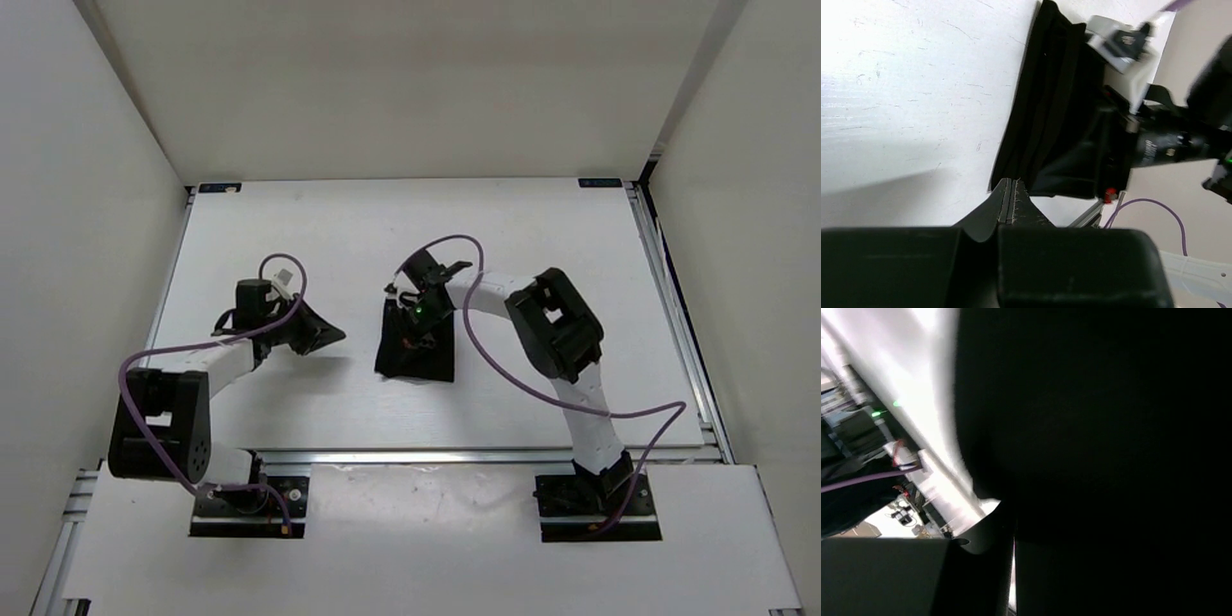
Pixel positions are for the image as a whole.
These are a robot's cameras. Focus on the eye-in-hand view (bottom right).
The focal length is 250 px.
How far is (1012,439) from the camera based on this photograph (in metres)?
0.111

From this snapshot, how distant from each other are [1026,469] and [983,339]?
0.055 m

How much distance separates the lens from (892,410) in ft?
1.178

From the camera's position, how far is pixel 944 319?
4.35 inches

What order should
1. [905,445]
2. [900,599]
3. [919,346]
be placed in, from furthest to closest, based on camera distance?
[905,445]
[919,346]
[900,599]

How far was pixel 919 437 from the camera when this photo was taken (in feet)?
1.064

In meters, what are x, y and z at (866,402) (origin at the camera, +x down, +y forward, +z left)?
(-0.100, 0.392, 0.253)

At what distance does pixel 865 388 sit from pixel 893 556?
0.450 m

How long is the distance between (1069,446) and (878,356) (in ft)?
0.754

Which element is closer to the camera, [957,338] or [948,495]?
[957,338]

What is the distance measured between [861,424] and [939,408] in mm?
248

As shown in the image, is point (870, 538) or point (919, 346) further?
point (919, 346)

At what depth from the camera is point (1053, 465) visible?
10.3cm

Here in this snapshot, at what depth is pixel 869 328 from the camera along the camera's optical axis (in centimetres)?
20.1

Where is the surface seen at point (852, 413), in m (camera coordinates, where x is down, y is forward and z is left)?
(-0.078, 0.368, 0.257)

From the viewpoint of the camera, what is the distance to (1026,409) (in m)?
0.102

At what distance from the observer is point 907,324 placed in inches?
5.60

